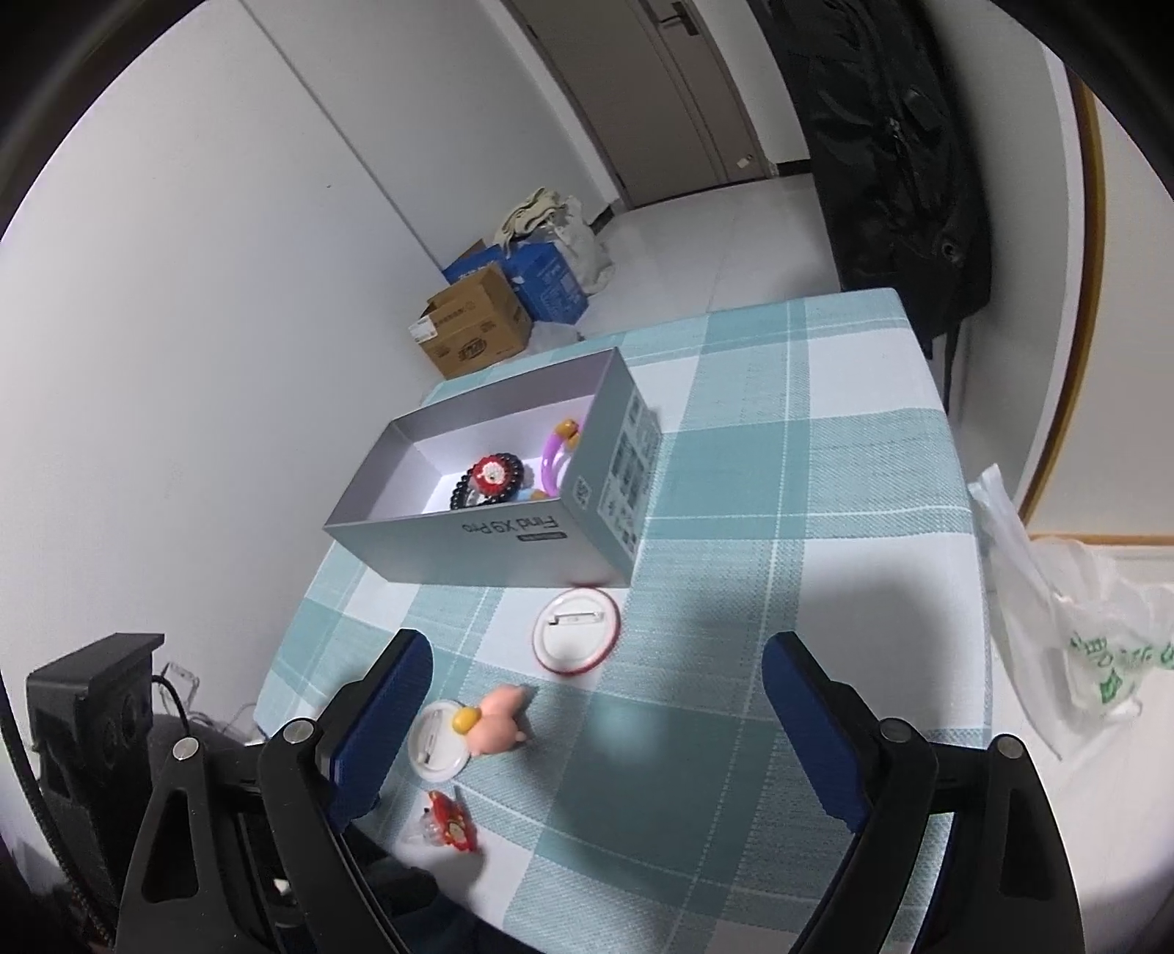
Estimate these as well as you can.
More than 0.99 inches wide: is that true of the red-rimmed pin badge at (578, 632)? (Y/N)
Y
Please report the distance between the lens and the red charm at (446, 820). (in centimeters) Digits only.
14.1
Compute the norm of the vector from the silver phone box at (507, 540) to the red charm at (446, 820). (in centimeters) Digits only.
12.0
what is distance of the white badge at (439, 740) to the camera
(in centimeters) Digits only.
18.1
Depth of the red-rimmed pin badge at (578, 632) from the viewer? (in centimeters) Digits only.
18.8
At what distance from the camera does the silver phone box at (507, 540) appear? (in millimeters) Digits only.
184
